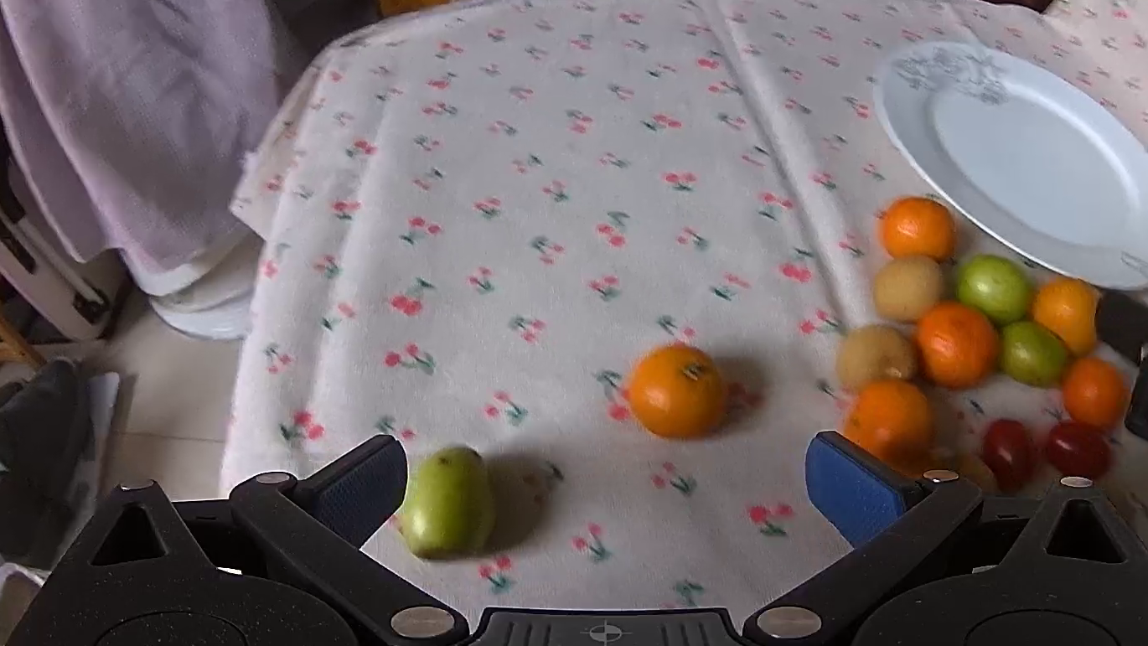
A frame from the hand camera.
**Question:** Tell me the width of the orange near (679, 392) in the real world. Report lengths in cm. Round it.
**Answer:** Roughly 3 cm.

